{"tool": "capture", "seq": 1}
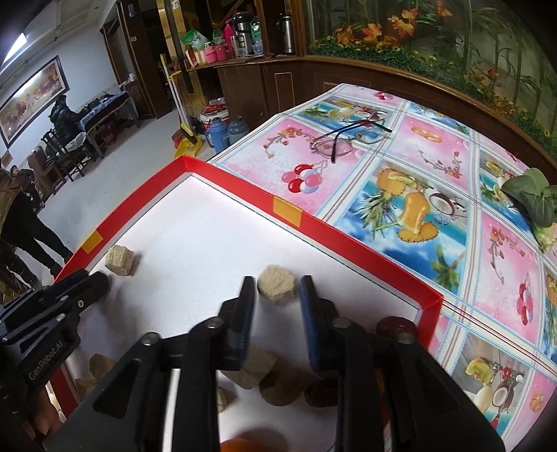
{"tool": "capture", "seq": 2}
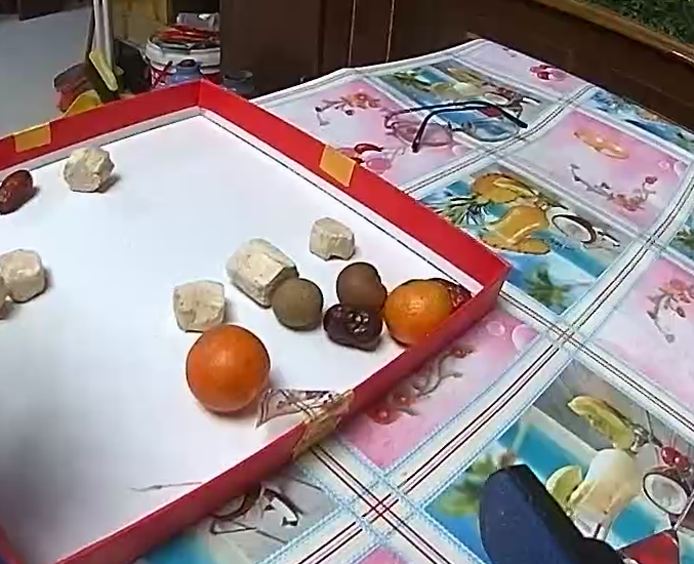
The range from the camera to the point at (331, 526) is 217 millimeters.
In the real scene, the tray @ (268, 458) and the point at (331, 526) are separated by 35 millimeters, point to point.
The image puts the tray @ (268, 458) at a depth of 215 millimeters.
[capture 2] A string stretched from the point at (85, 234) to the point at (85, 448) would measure 136 millimeters.
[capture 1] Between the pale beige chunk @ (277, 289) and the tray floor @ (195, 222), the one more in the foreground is the pale beige chunk.
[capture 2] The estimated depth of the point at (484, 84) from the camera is 579 millimeters.
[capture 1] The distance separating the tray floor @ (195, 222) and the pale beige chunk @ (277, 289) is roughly 98 millimeters.
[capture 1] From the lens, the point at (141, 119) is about 2883 millimeters away.
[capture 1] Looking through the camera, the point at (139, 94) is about 2434 millimeters away.
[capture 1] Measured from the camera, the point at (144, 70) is 2097 millimeters away.
